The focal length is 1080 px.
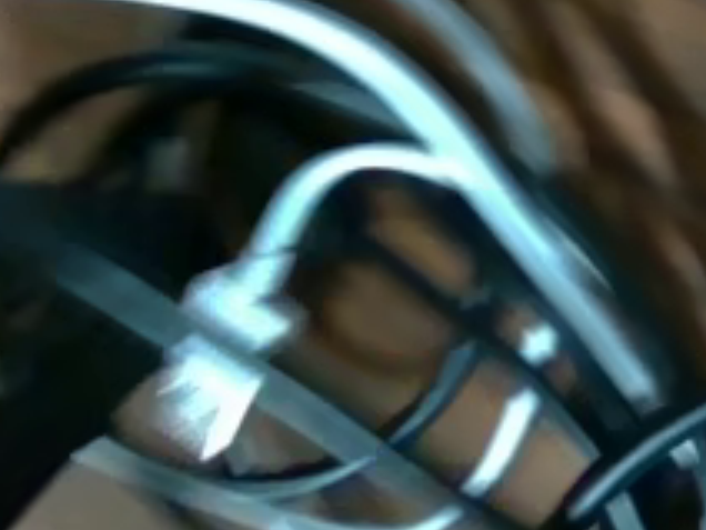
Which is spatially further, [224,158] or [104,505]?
[104,505]

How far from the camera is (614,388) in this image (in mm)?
127

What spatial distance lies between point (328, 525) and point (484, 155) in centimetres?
7.7

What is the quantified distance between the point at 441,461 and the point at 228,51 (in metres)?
0.066

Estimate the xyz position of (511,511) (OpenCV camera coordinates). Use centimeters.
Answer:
(2.3, 3.5, 15.2)

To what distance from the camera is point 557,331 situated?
0.429 ft

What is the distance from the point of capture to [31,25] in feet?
0.721

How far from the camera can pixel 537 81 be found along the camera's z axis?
13.5 cm

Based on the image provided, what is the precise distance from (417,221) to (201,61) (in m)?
0.038

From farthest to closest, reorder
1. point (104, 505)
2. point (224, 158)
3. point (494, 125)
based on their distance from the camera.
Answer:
point (104, 505) → point (224, 158) → point (494, 125)

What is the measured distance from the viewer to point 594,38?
0.418 ft

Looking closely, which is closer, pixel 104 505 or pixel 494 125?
pixel 494 125

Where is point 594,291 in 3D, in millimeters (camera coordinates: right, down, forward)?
(29, 3, 126)

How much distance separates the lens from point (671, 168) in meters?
0.123

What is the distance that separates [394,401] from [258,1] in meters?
0.060

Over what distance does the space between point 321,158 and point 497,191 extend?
29 mm

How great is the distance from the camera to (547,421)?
0.141 metres

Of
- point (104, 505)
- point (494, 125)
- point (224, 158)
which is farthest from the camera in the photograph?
point (104, 505)

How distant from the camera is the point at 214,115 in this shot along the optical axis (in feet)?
0.550

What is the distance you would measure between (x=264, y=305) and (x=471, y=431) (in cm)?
3.4

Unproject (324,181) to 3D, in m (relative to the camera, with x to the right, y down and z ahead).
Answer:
(-0.003, -0.011, 0.148)

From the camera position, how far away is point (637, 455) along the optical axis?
0.122m
